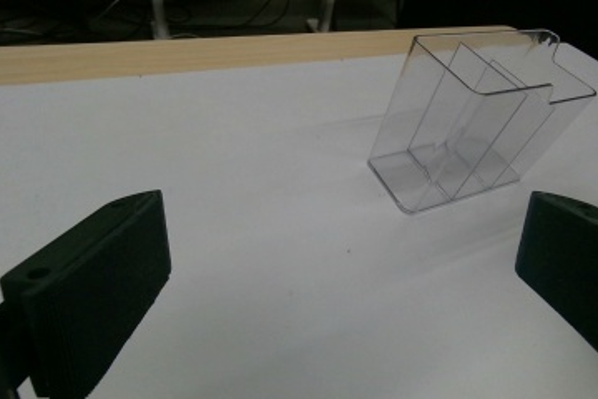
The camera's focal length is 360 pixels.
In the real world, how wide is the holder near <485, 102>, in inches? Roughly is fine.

6 in

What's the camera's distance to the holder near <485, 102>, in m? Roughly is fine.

0.19 m

